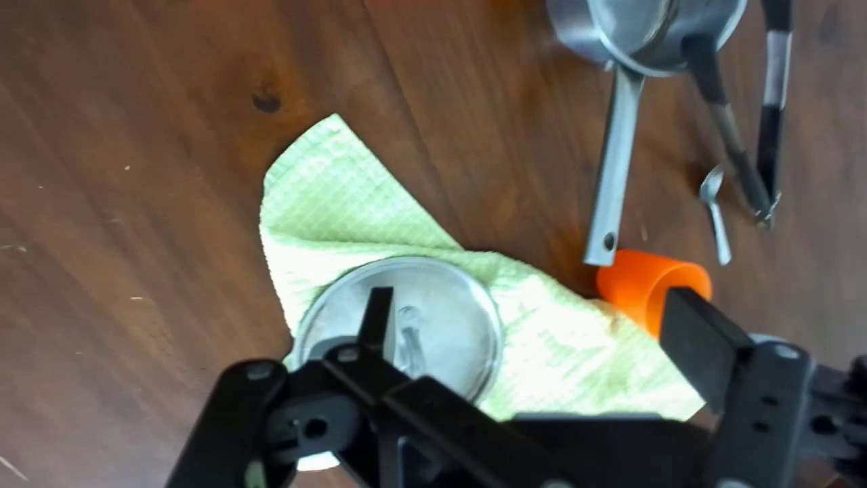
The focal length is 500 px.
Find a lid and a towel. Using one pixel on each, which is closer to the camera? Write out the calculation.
Lid: pixel (447, 312), depth ≈ 44.6 cm
Towel: pixel (339, 189), depth ≈ 40.1 cm
Depths: 40.1 < 44.6
Answer: towel
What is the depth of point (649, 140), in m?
0.495
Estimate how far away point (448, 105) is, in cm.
41.7
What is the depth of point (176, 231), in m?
0.376
